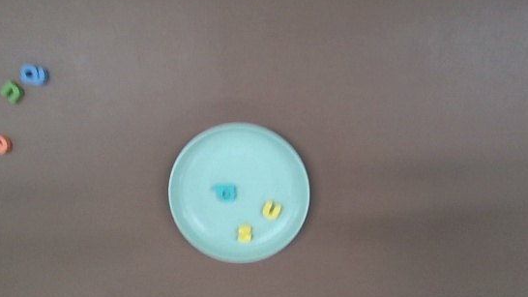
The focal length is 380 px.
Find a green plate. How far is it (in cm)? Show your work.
Pixel: (247, 157)
Opposite edges: (168, 193), (308, 193)
Span in the image = 308 - 168 = 140 px
Actual span: about 19.9 cm
Depth = focal length * actual span / span in the image = 380 * 19.9 / 140 = 54.0 cm
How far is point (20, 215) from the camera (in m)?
0.57
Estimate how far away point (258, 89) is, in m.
0.52
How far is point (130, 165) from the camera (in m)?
0.55
